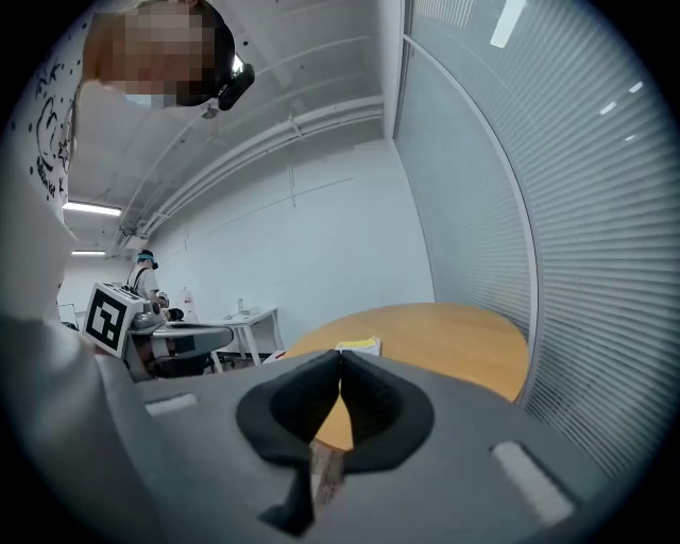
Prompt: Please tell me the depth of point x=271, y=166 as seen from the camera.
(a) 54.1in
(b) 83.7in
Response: b

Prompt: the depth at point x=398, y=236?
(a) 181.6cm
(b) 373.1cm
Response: a

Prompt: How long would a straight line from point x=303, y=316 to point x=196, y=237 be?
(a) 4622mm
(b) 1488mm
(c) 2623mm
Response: c

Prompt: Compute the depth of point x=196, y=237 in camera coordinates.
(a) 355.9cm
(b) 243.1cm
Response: b

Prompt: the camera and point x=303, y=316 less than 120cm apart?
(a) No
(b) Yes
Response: a

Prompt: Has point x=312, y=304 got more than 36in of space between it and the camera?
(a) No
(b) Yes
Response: b

